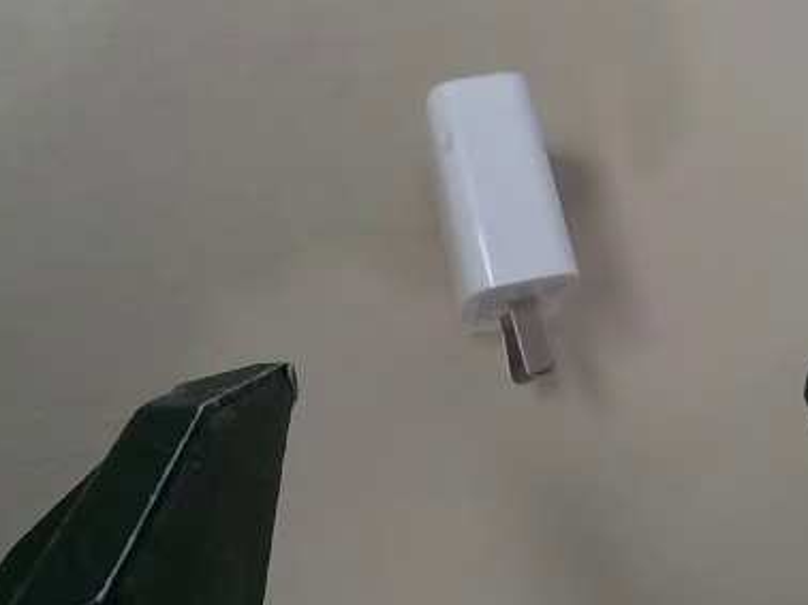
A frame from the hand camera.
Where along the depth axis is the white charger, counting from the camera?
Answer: 17.4 centimetres
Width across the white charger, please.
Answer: 2.5 centimetres
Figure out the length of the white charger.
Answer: 6.6 centimetres
